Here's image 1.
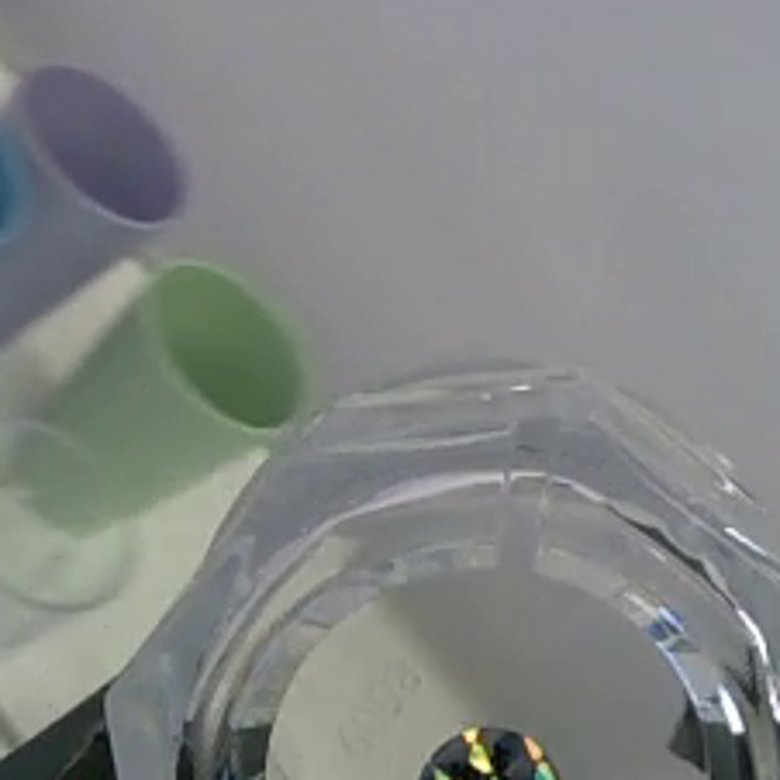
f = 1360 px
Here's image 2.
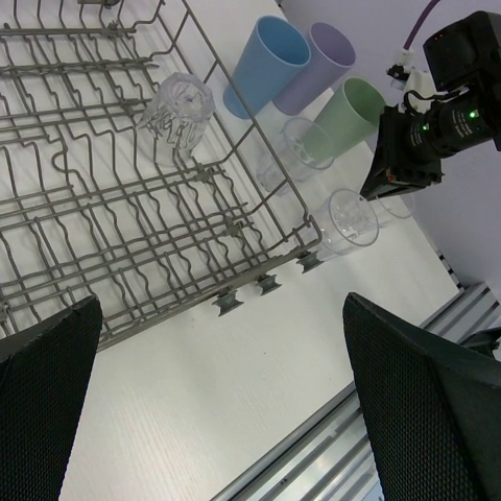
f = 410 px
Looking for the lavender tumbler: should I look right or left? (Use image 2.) right
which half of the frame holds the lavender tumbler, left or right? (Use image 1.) left
